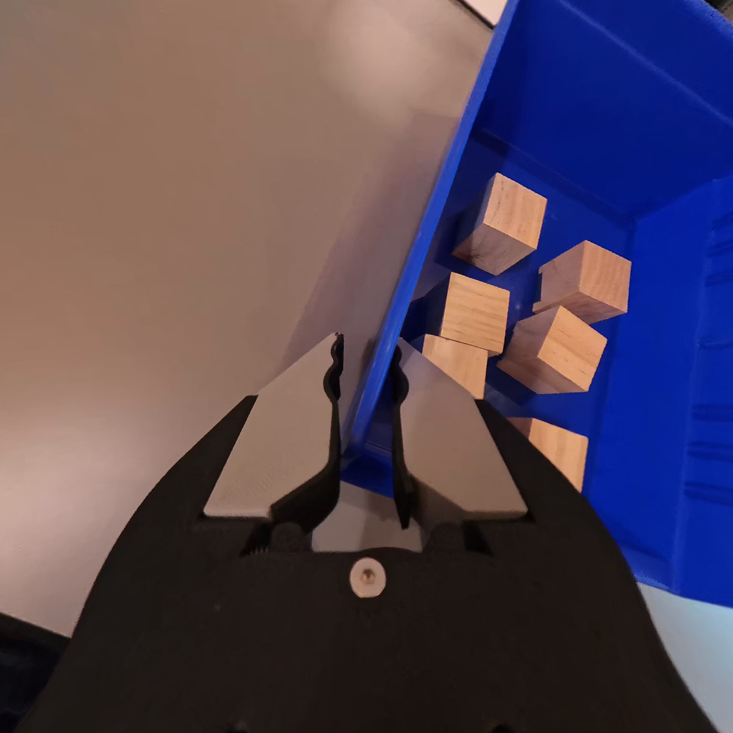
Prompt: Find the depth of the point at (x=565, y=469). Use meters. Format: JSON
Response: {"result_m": 0.17}

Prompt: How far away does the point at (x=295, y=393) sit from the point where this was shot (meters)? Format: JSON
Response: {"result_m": 0.10}

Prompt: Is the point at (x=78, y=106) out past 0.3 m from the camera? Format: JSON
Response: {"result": false}

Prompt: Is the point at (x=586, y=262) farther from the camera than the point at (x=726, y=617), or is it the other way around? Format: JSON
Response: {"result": "point at (x=726, y=617)"}

